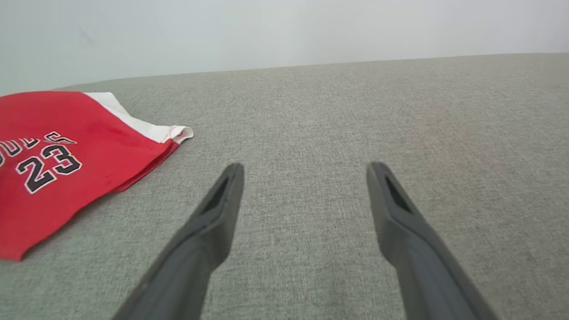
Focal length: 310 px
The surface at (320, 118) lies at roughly 26.2 centimeters from the camera.
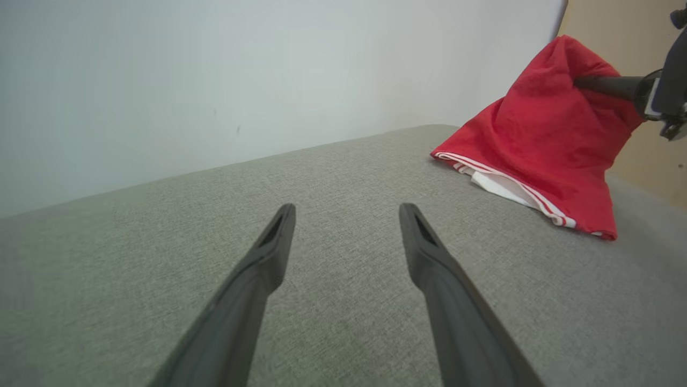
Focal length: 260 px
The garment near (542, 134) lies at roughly 30.2 centimeters from the camera.
